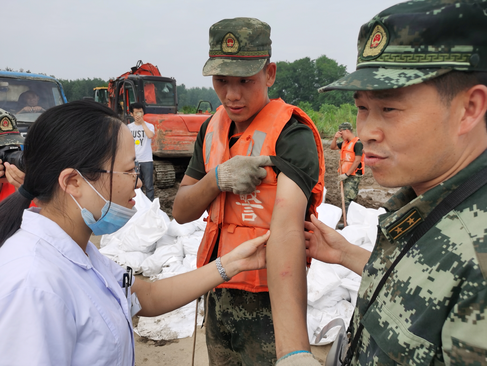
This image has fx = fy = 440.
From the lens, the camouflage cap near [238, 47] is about 122.6cm away.
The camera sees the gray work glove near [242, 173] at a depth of 115.4cm.
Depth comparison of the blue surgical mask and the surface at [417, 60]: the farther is the blue surgical mask.
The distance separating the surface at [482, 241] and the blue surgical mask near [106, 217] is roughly 83.7cm.
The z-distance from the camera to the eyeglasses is 113.9cm.
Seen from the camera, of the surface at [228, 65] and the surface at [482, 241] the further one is the surface at [228, 65].
